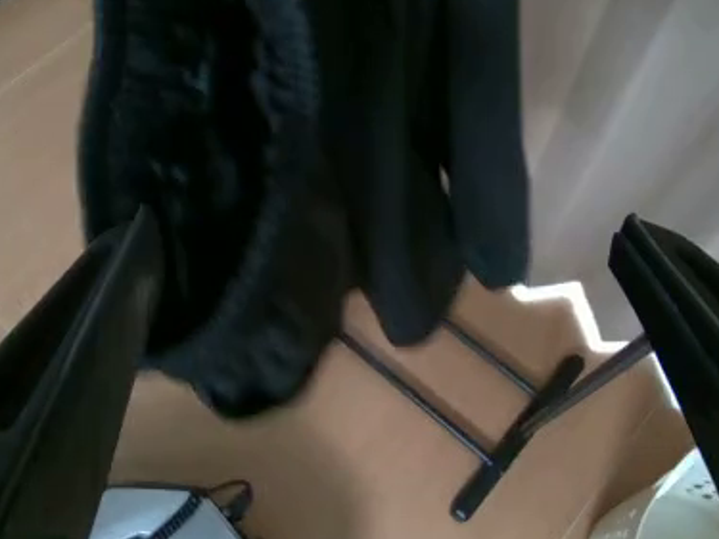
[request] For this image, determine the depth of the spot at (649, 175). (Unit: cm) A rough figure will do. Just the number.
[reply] 92
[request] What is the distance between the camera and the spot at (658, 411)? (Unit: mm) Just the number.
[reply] 1263
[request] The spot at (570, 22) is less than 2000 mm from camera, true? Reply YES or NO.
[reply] YES.
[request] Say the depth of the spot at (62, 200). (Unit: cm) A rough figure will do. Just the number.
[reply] 145
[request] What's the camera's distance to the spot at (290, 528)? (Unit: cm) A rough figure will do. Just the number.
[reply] 117
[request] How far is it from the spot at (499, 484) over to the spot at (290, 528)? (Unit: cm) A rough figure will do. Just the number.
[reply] 41
